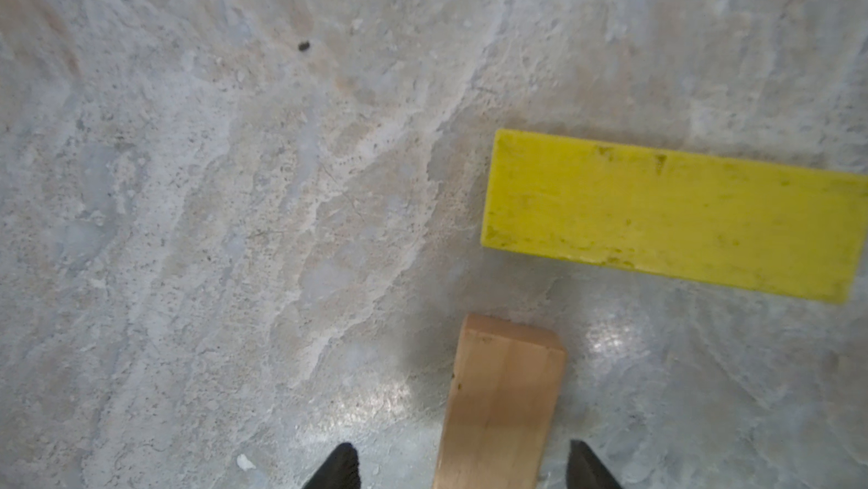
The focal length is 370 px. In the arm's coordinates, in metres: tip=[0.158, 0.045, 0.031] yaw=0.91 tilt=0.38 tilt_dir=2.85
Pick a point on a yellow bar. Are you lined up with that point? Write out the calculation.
Yellow bar: at (753, 225)
Going straight down, the gripper lands at: (466, 427)
Error right in the image: about 0.071 m
Error up in the image: about 0.057 m
Image right, in the arm's axes = (cos(yaw), sin(yaw)) = (cos(0.91), sin(0.91)) = (0.614, 0.790)
Image up, in the arm's axes = (-sin(yaw), cos(yaw)) = (-0.790, 0.614)
Move = error right * image right + error up * image up = 0.071 * (0.614, 0.790) + 0.057 * (-0.790, 0.614) = (-0.001, 0.091) m
New position = tip + move = (0.158, 0.045) + (-0.001, 0.091) = (0.157, 0.136) m
Distance to move = sqrt((-0.001)^2 + 0.091^2) = 0.091 m
Lined up (within 0.02 m)? 0.091 >= 0.02, so no
